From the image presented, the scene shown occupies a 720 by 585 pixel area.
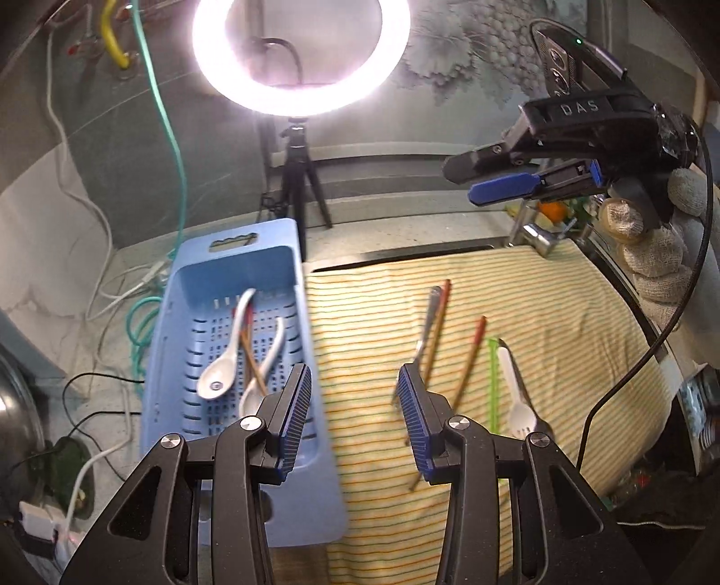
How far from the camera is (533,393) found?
0.840 ft

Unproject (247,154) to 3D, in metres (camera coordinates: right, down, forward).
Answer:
(-0.175, -0.235, 0.380)

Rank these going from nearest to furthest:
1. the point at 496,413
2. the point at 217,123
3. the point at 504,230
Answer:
1. the point at 496,413
2. the point at 217,123
3. the point at 504,230

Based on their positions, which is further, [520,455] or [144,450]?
[144,450]

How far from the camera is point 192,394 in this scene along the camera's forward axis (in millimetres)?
281

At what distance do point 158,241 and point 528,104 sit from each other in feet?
1.910

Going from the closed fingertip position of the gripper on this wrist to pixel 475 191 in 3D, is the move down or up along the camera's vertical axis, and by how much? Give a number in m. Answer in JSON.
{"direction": "up", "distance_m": 0.120}

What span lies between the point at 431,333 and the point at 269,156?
0.399 meters

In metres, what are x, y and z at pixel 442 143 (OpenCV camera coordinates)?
(0.180, -0.325, 0.491)

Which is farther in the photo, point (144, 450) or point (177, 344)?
point (177, 344)

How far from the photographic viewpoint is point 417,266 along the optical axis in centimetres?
38.2

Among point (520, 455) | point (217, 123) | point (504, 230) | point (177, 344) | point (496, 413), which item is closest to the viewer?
point (520, 455)

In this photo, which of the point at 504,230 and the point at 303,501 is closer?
the point at 303,501

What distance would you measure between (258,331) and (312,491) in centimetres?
22.6

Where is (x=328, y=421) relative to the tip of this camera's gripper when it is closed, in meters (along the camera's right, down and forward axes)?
(-0.026, 0.084, 0.121)

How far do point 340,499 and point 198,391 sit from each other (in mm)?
199

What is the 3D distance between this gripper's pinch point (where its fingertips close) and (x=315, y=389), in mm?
105

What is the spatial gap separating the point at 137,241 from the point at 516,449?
632mm

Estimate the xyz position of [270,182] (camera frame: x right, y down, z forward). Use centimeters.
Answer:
(-15.2, -21.1, 44.8)

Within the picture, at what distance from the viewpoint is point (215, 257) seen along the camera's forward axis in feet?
1.086

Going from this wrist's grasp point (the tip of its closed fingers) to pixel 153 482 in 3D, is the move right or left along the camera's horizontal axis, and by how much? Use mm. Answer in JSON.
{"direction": "left", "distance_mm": 56}

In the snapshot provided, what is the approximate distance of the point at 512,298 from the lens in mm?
346

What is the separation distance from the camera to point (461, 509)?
0.045 meters

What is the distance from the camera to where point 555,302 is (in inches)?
13.41

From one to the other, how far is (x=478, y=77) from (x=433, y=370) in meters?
0.552

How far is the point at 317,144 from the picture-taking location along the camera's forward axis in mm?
448

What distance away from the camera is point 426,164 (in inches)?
19.99
